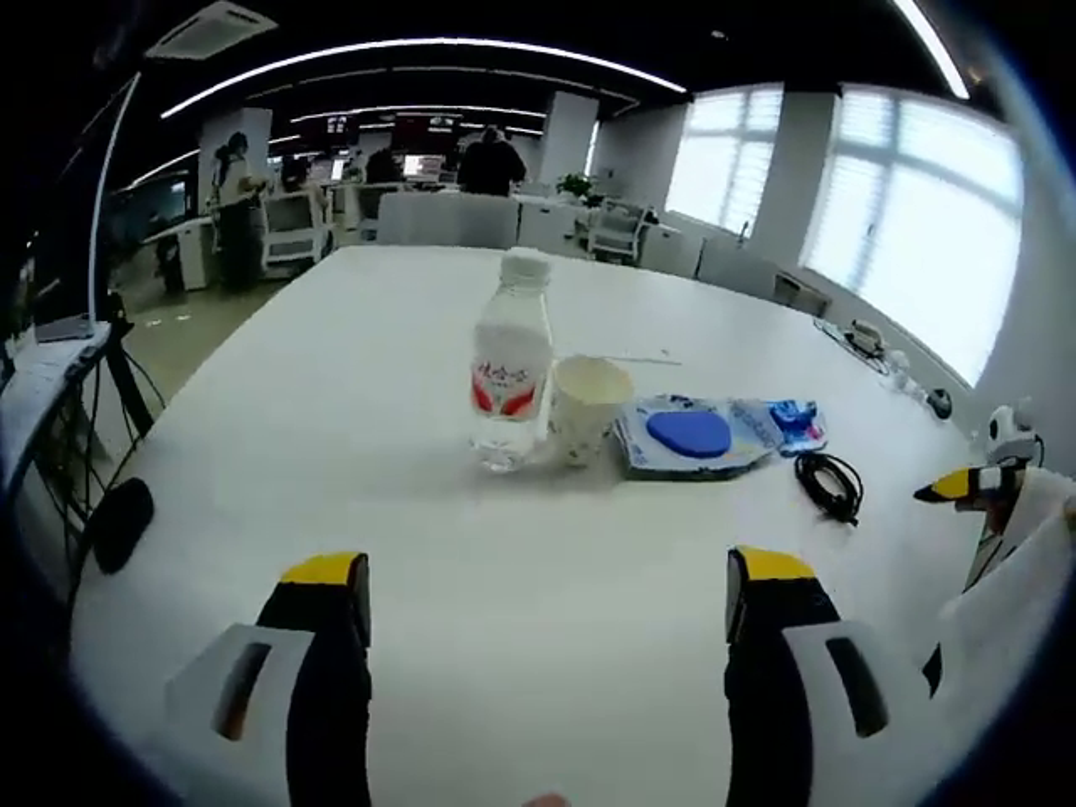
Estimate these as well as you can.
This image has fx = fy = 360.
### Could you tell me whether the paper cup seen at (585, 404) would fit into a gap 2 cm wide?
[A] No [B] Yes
A

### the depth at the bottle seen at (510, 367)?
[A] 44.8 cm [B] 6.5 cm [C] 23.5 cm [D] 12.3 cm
C

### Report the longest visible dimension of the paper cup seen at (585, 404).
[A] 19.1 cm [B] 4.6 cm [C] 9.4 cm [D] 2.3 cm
C

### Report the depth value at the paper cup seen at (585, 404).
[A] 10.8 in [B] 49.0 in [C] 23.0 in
A

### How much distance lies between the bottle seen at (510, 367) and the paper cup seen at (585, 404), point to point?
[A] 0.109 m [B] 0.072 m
B

